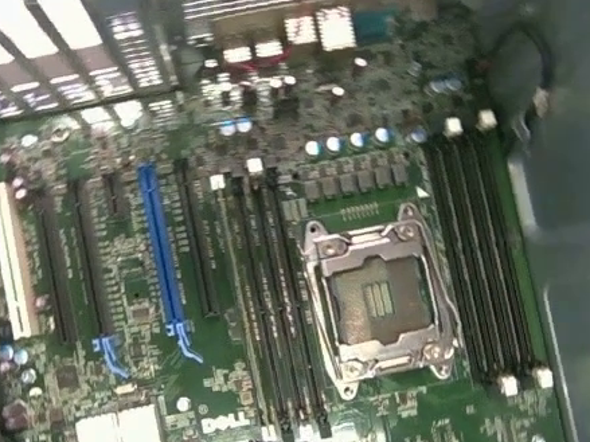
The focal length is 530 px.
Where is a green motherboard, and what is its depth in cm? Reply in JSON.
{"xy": [180, 317], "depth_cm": 29.1}
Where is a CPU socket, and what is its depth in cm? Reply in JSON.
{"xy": [383, 305], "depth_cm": 30.2}
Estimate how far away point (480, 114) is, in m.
0.296
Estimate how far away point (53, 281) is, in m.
0.295
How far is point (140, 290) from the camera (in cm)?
30.2
